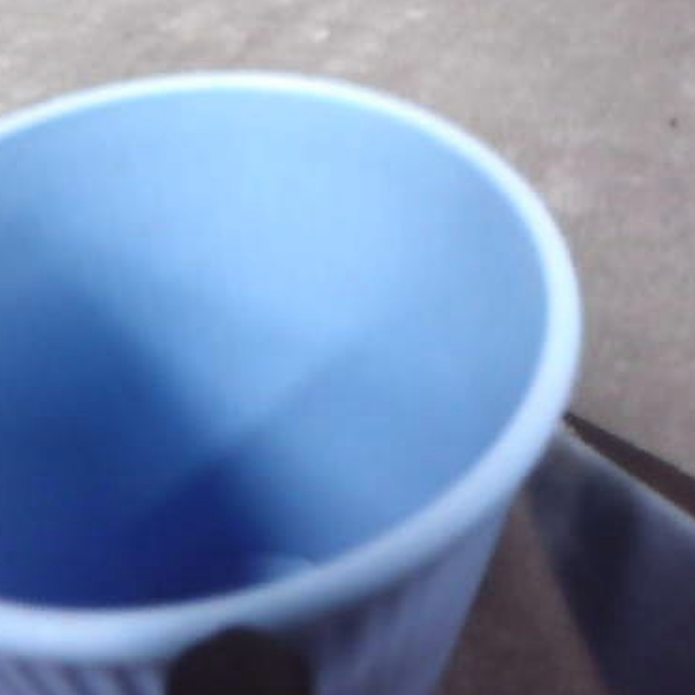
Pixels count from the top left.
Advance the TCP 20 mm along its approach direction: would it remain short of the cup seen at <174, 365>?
No.
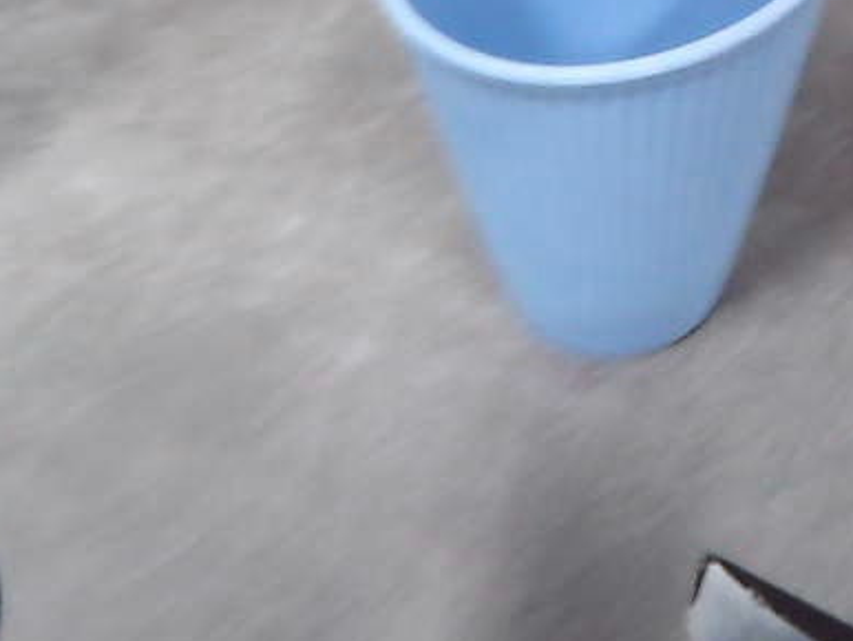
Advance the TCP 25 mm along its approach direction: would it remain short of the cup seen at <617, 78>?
Yes.
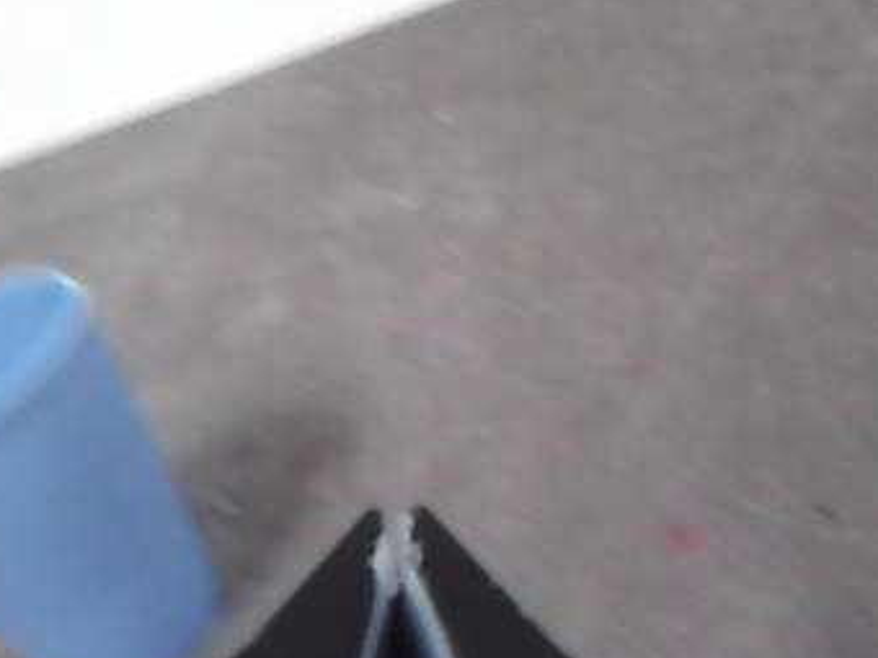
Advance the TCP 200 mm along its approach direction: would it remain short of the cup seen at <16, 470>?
No.
